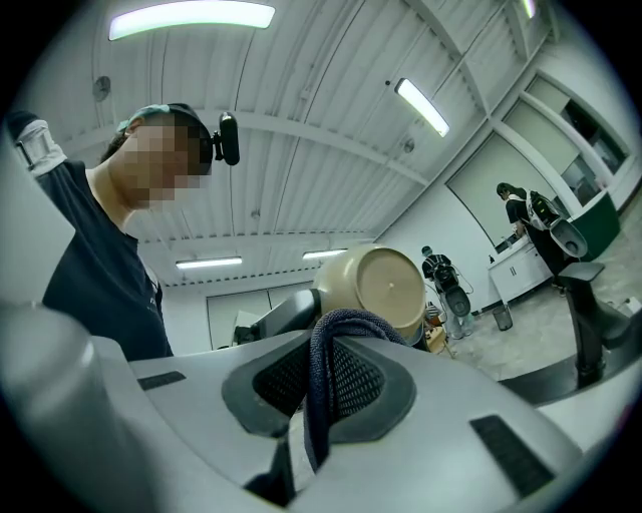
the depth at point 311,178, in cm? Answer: 208.4 cm
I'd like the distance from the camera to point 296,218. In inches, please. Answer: 108.1 in
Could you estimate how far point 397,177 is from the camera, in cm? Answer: 257.5 cm
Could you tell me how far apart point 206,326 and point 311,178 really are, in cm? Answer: 418.8 cm
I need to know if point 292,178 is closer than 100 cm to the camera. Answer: No
